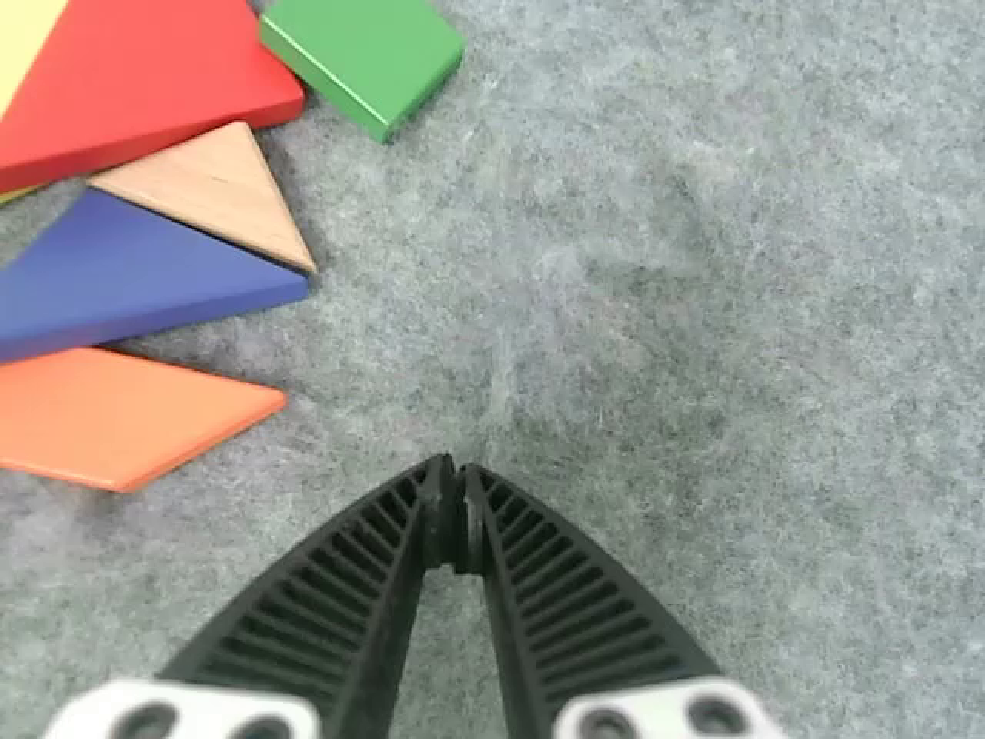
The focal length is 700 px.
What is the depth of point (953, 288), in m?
0.186
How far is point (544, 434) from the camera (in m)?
0.155
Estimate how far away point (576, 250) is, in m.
0.167
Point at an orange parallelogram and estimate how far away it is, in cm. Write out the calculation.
Location: (123, 414)
Edges: (120, 491), (148, 360)
Size in pixels = √((148 - 120)² + (491 - 360)²) = 134 px
Actual size ≈ 2.5 cm
Depth = focal length × actual size / size in pixels = 700 × 2.5 / 134 = 13.1 cm
